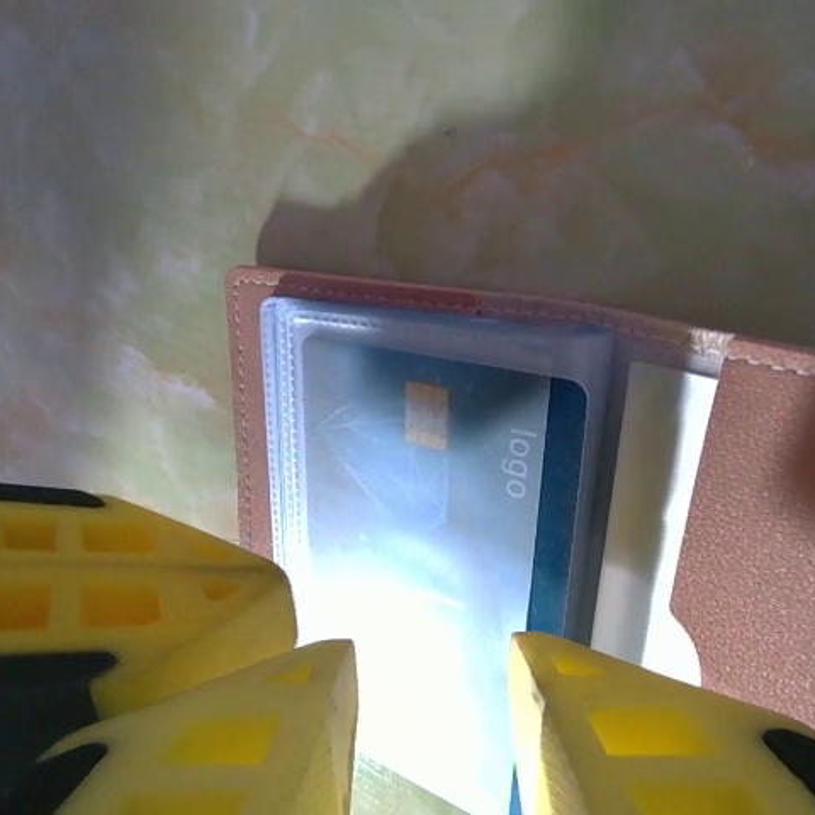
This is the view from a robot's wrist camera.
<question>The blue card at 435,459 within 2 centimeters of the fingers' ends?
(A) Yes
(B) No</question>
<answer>(B) No</answer>
